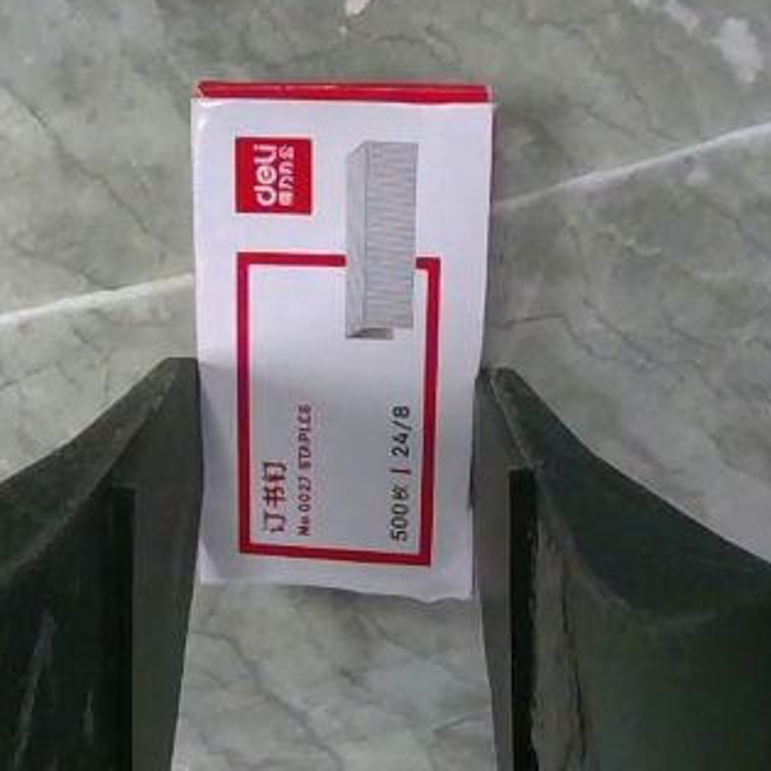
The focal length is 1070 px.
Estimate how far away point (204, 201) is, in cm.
13.9
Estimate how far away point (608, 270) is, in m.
0.154
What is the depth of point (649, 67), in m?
0.150
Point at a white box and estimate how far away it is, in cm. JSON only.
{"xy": [341, 365], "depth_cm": 14.1}
